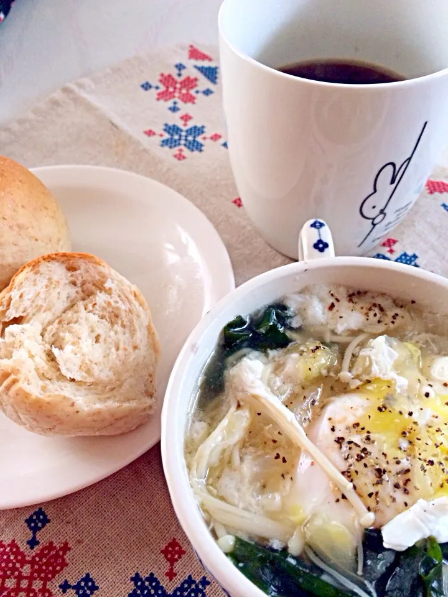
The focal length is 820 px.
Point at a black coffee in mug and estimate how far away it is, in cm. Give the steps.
Pixel: (341, 72)
Edges: (279, 68), (404, 77)
Size in pixels = sqrt((404 - 279)**2 + (77 - 68)**2) = 125 px
Real size ~ 5.0 cm
Distance from the camera = focal length * real size / size in pixels = 820 * 5.0 / 125 = 32.8 cm
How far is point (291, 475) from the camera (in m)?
0.243
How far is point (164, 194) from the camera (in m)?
0.365
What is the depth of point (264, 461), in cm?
24.7
